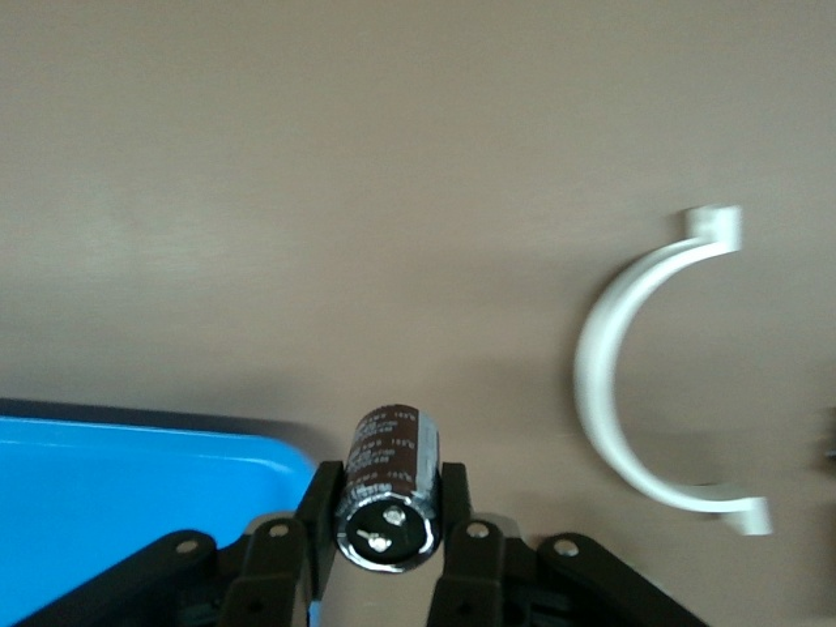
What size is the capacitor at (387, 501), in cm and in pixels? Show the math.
Real size ≈ 4.8 cm
Endpoints: (387, 405), (387, 572)
Size in pixels = 572 − 405 = 167 px
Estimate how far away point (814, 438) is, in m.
0.323
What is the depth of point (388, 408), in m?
0.162
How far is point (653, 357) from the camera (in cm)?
31.0
